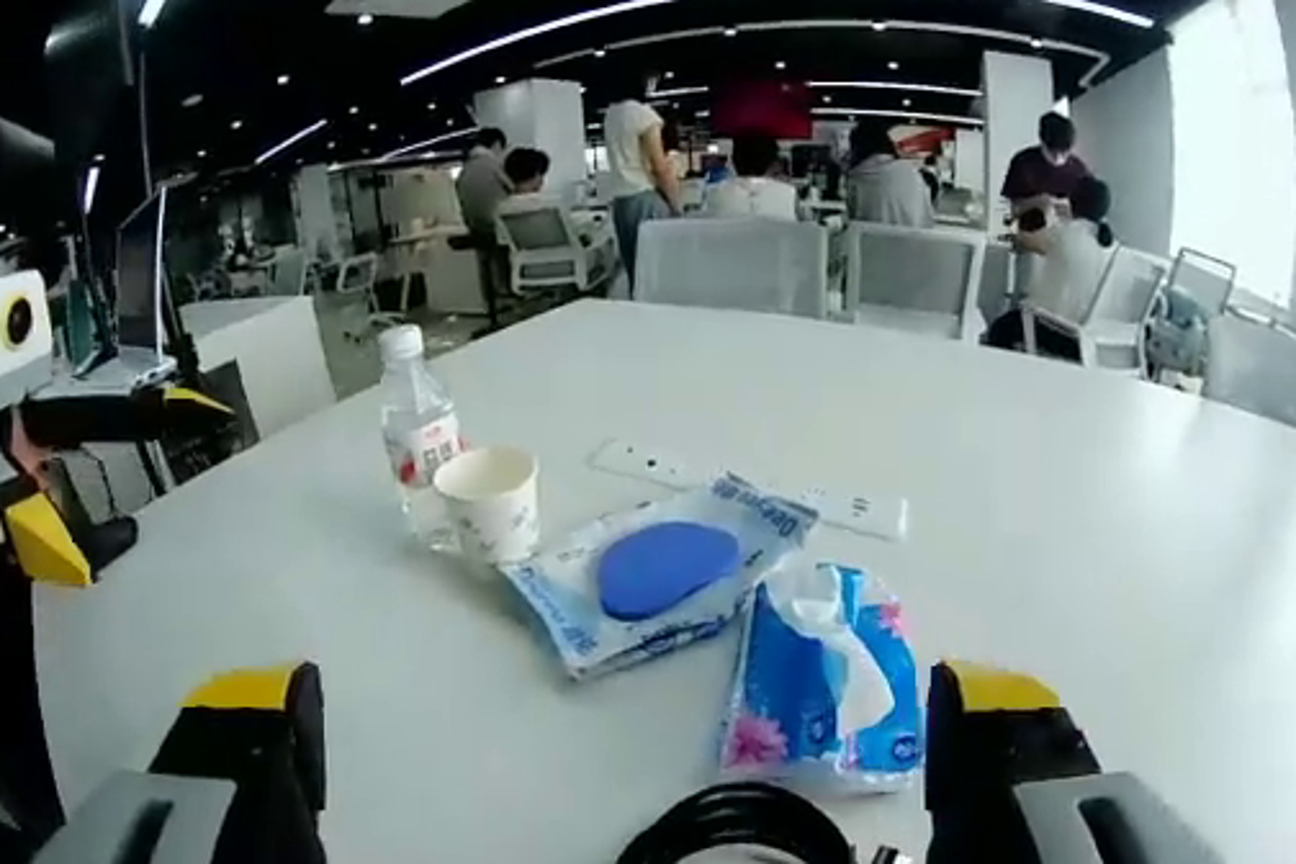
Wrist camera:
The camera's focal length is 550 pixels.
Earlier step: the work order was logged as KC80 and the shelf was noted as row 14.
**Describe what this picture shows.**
Two black and yellow gripper jaws face a white table holding a capped bottle, a paper cup, a pack of wipes, a blue tissue pack and a white strip, with people and chairs in the background.

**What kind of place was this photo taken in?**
An open-plan office

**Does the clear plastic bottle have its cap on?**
Yes, it does.

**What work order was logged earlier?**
KC80

**What gripper opening do I need for the paper cup near <489, 500>? Round it. Don't use digits.**
Six centimetres

